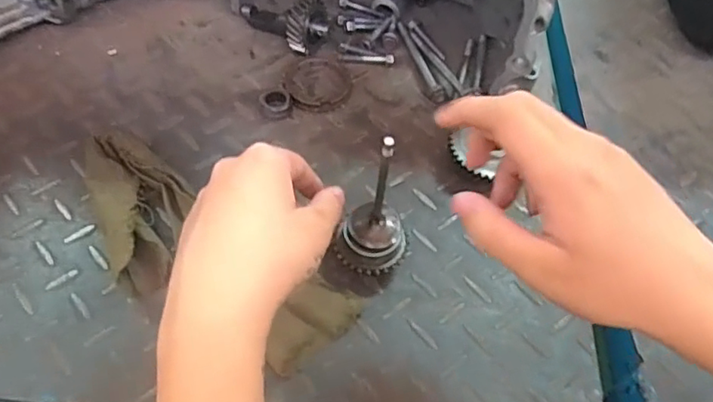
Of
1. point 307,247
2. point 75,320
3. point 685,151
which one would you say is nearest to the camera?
point 307,247

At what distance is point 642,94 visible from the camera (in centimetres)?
55.4

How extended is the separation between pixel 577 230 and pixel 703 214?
0.954ft

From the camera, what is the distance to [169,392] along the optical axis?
0.252 metres

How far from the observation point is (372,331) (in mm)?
403

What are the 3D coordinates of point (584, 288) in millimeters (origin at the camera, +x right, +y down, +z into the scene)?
(104, 40, 264)

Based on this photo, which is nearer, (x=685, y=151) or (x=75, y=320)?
(x=75, y=320)

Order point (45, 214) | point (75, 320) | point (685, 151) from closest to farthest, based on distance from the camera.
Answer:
point (75, 320)
point (45, 214)
point (685, 151)

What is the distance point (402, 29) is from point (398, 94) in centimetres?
8.2

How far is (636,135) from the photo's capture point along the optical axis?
20.33 inches

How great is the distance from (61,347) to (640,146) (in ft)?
1.596

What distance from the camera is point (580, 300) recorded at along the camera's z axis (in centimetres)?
26.6

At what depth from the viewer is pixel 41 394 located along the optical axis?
36.9 centimetres

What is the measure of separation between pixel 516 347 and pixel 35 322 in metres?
0.330

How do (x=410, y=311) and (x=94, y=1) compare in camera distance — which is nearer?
(x=410, y=311)

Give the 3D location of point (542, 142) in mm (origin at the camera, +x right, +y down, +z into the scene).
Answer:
(84, -27, 262)

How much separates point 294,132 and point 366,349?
0.198 m

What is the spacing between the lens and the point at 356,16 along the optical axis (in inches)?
22.80

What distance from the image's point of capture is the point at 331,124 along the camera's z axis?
506 mm

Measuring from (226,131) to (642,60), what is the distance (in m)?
0.417

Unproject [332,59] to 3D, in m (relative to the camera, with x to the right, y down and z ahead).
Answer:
(-0.022, -0.133, 0.543)

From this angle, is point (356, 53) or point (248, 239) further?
point (356, 53)

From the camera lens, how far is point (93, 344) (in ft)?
1.274
